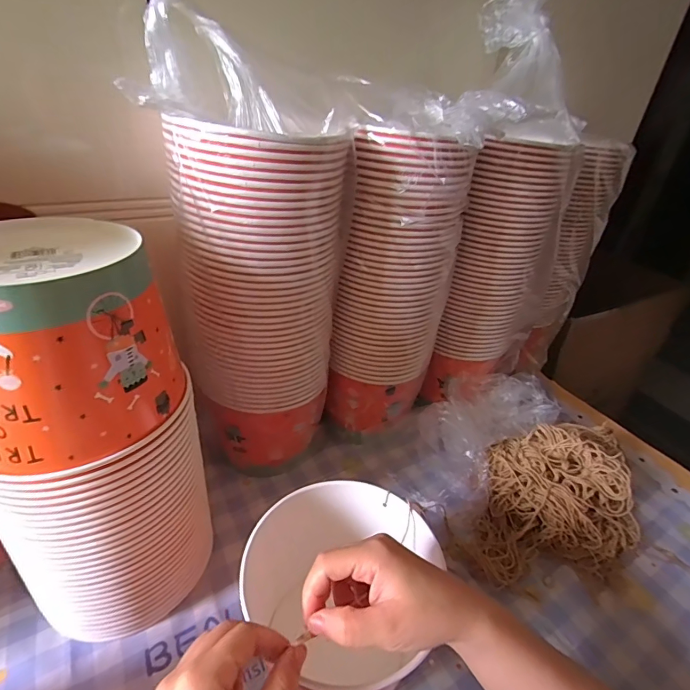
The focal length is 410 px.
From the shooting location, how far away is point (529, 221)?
19.68 inches

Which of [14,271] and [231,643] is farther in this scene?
[14,271]

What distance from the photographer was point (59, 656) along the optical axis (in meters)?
0.394

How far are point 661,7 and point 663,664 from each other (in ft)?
3.545

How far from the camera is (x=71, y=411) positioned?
0.278 metres

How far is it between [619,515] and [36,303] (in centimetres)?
64.8

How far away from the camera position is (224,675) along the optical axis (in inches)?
9.04

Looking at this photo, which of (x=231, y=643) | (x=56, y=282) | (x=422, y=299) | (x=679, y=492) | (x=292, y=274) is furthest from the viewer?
(x=679, y=492)

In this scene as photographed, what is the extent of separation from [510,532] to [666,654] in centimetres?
18.0

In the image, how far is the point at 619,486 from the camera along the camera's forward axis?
1.678 ft

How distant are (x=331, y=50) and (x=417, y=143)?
1.729 feet

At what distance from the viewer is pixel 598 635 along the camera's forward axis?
0.438 metres

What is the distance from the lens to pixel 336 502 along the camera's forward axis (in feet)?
1.349

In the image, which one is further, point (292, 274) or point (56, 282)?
point (292, 274)

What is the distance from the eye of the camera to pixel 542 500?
0.505 m

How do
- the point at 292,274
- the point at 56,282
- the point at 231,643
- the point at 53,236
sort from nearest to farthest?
the point at 231,643 < the point at 56,282 < the point at 53,236 < the point at 292,274

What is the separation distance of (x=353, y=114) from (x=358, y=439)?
1.452 ft

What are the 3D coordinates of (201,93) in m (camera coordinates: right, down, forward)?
(-0.127, -0.225, 0.362)

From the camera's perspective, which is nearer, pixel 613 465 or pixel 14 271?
pixel 14 271

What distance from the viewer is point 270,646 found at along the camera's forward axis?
0.258m

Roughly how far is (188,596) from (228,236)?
37.2 centimetres

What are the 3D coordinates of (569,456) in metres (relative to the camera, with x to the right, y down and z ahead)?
(0.308, 0.152, 0.553)

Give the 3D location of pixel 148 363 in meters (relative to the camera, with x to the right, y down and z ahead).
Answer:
(-0.144, 0.013, 0.308)
